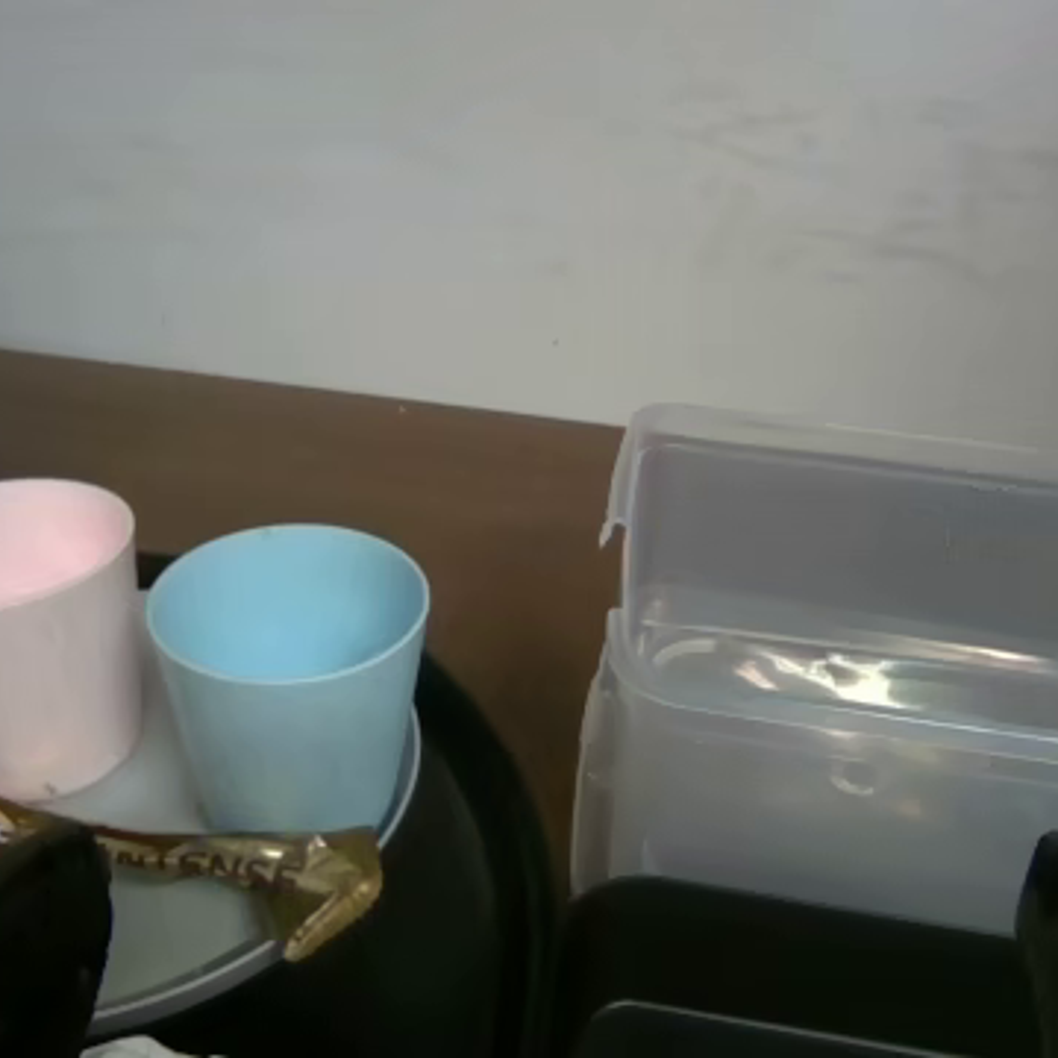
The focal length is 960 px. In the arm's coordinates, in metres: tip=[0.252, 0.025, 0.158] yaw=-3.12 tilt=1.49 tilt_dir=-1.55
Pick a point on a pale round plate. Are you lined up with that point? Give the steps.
Pale round plate: pixel (192, 944)
Going straight down, the gripper lands: below the picture
Error right in the picture ≈ -0.090 m
Error up in the picture ≈ 0.105 m
Picture right, in the arm's axes = (cos(yaw), sin(yaw)) = (cos(-3.12), sin(-3.12)) = (-1.000, -0.022)
Picture up, in the arm's axes = (-sin(yaw), cos(yaw)) = (0.022, -1.000)
Move = error right × picture right + error up × picture up = -0.090 × (-1.000, -0.022) + 0.105 × (0.022, -1.000) = (0.092, -0.103) m
New position = tip + move = (0.252, 0.025) + (0.092, -0.103) = (0.344, -0.078) m
Distance to move = √(0.092² + (-0.103)²) = 0.138 m
Lined up (within 0.02 m)? 0.138 ≥ 0.02, so no
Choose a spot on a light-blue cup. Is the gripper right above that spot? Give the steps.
Light-blue cup: pixel (289, 606)
Going straight down, the gripper lands: below the picture
Error right in the picture ≈ -0.080 m
Error up in the picture ≈ 0.187 m
Picture right, in the arm's axes = (cos(yaw), sin(yaw)) = (cos(-3.12), sin(-3.12)) = (-1.000, -0.022)
Picture up, in the arm's axes = (-sin(yaw), cos(yaw)) = (0.022, -1.000)
Move = error right × picture right + error up × picture up = -0.080 × (-1.000, -0.022) + 0.187 × (0.022, -1.000) = (0.084, -0.185) m
New position = tip + move = (0.252, 0.025) + (0.084, -0.185) = (0.336, -0.160) m
Distance to move = √(0.084² + (-0.185)²) = 0.203 m
Lined up (within 0.02 m)? 0.203 ≥ 0.02, so no
